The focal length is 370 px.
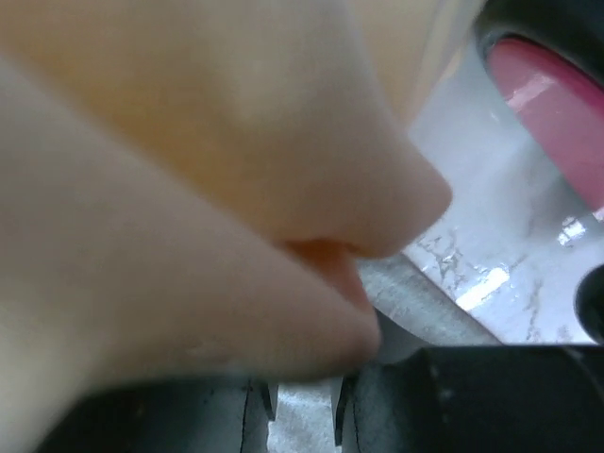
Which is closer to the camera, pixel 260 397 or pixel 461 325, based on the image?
pixel 260 397

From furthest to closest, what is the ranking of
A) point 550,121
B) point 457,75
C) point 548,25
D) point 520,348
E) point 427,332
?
point 427,332
point 457,75
point 550,121
point 548,25
point 520,348

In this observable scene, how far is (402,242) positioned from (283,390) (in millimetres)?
96

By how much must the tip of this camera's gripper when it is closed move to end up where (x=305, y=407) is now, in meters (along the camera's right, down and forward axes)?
(0.001, 0.072, 0.036)

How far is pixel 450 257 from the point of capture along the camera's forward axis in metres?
0.147

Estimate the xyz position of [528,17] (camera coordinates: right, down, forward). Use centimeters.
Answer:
(4.4, -4.2, 7.3)

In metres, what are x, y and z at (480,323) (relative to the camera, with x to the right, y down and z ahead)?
(0.075, 0.041, 0.160)

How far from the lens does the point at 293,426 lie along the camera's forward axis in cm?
19.1

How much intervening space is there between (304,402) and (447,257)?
0.102 metres

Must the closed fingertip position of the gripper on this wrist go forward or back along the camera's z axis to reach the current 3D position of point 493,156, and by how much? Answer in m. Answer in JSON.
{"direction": "back", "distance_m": 0.020}

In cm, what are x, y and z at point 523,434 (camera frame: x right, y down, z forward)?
(1.7, 1.6, 2.9)

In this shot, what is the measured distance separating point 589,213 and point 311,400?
146 mm

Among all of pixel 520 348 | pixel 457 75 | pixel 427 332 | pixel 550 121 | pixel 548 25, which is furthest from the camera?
pixel 427 332

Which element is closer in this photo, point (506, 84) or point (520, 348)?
point (520, 348)

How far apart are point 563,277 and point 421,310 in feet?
0.190

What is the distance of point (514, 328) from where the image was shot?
0.160m

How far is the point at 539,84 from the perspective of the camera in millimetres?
84

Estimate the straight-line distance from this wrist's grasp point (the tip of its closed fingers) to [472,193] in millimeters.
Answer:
71

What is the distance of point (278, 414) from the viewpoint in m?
0.188

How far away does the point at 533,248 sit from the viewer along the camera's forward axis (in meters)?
0.144

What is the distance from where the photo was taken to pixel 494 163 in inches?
5.14

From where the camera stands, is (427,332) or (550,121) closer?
(550,121)

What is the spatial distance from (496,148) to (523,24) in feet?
0.196

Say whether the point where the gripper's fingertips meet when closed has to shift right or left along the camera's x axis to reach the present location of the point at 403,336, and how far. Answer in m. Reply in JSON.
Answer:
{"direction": "right", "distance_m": 0.023}

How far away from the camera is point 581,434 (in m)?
0.029

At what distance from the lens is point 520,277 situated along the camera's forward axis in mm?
149
